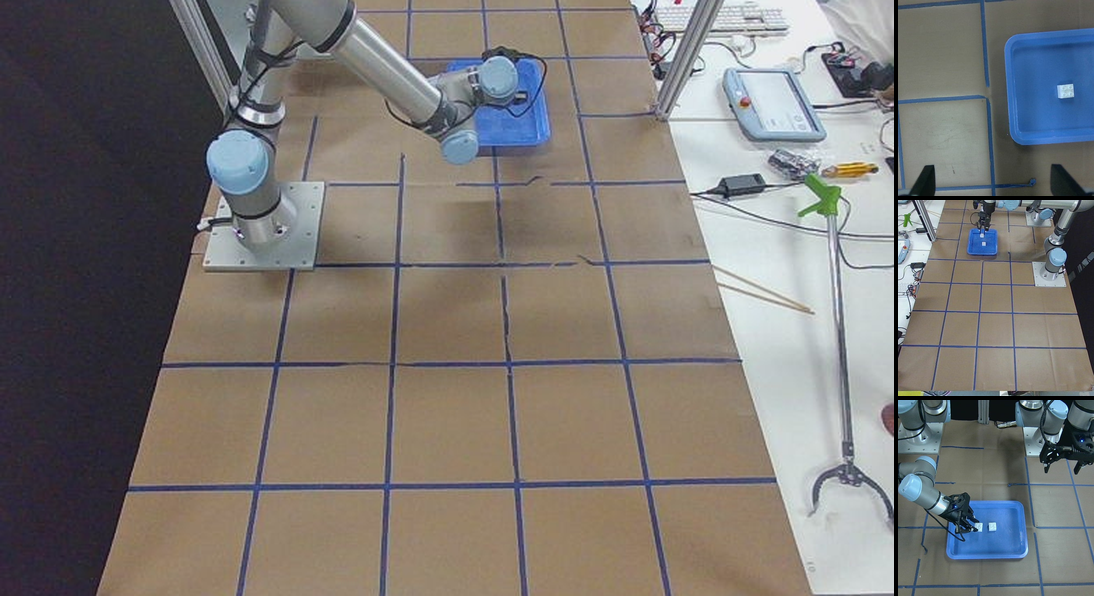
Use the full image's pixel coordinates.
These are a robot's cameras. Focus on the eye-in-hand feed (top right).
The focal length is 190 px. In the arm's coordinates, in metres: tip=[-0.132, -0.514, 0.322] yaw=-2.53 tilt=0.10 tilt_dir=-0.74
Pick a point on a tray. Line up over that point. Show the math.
Tray: at (1039, 73)
Going straight down, the gripper lands at: (987, 118)
Error right in the image ≈ 0.132 m
Error up in the image ≈ 0.113 m
Image right, in the arm's axes = (cos(yaw), sin(yaw)) = (cos(-2.53), sin(-2.53)) = (-0.819, -0.574)
Image up, in the arm's axes = (-sin(yaw), cos(yaw)) = (0.574, -0.819)
Move = error right × image right + error up × image up = 0.132 × (-0.819, -0.574) + 0.113 × (0.574, -0.819) = (-0.043, -0.168) m
Goal = tip + move = (-0.132, -0.514) + (-0.043, -0.168) = (-0.175, -0.682) m
Length of the move = √((-0.043)² + (-0.168)²) = 0.173 m
Lined up to begin with (within 0.02 m)? 0.173 ≥ 0.02, so no
